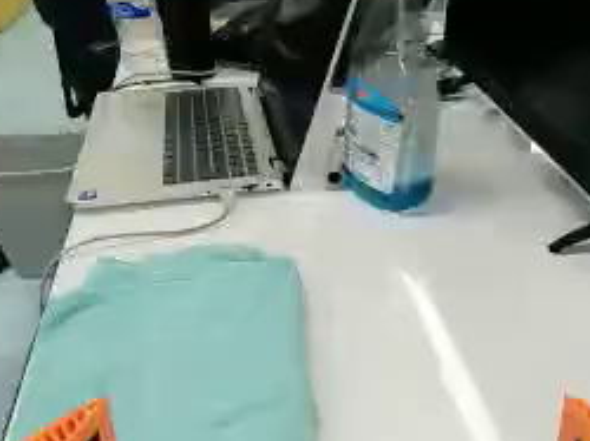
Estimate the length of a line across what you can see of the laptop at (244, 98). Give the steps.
True span ≈ 30.4 cm
Opposite edges: (117, 206), (358, 2)
Apparent span = √((358 - 117)² + (206 - 2)²) = 316 px
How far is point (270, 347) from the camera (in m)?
0.409
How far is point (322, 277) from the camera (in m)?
0.490
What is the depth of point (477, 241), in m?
0.531
